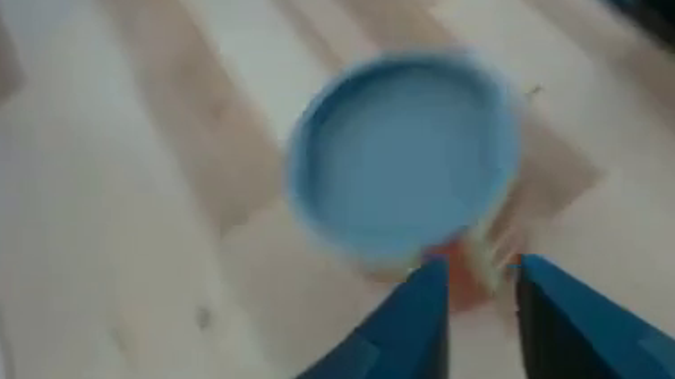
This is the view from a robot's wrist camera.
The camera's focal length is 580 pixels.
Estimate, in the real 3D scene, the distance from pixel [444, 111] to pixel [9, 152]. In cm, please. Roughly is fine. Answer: around 23 centimeters
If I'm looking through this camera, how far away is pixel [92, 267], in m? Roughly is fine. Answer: around 0.25 meters
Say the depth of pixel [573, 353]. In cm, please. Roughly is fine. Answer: around 7 centimeters
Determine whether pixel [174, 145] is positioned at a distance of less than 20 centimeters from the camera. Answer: no
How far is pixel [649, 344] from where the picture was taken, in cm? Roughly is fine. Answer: around 7 centimeters
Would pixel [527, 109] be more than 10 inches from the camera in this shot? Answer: no
